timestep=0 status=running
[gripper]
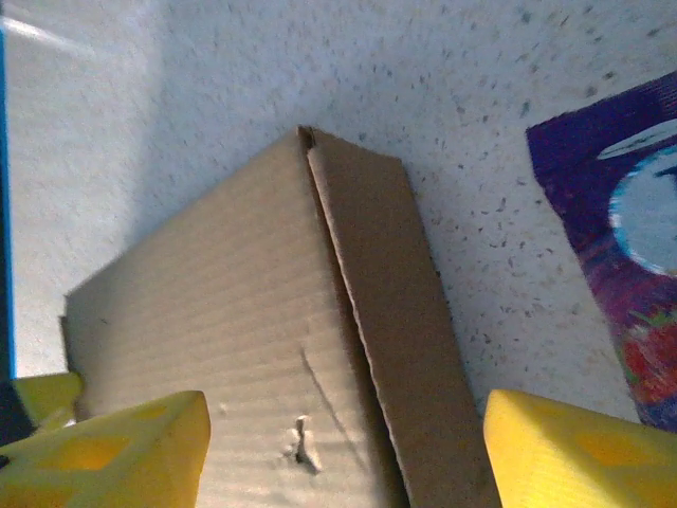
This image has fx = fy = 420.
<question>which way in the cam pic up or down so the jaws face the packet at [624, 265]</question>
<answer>Up</answer>
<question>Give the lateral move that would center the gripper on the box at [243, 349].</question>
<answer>1.6 in to the left</answer>
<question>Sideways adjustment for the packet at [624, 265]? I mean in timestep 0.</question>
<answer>3.0 in to the right</answer>
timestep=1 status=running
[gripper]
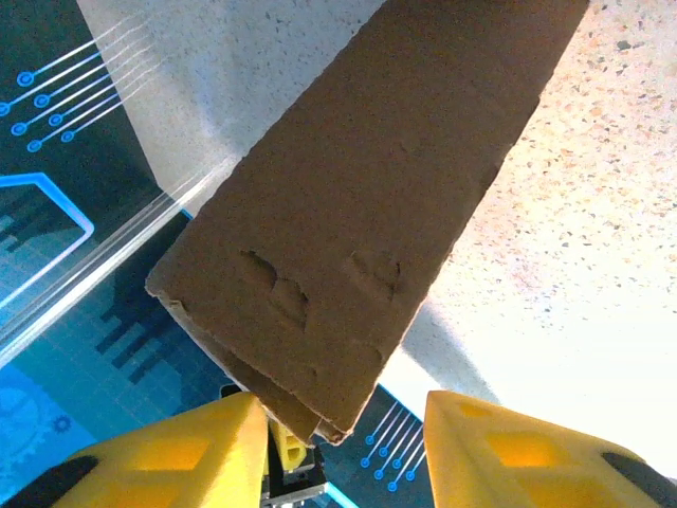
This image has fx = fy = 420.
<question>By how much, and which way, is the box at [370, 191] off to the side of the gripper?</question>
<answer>0.2 in to the right</answer>
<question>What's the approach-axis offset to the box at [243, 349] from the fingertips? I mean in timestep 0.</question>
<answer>2.5 in</answer>
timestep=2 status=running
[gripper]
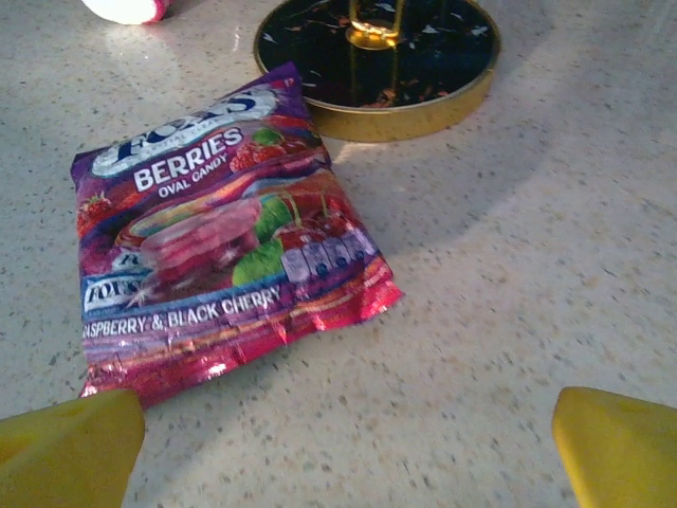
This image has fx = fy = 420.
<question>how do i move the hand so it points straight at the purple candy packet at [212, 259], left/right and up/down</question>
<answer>1.9 in to the left, 0.2 in up</answer>
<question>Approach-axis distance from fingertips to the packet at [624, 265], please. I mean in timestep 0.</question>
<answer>1.3 in</answer>
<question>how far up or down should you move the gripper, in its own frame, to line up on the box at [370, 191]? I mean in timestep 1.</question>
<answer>1.8 in up</answer>
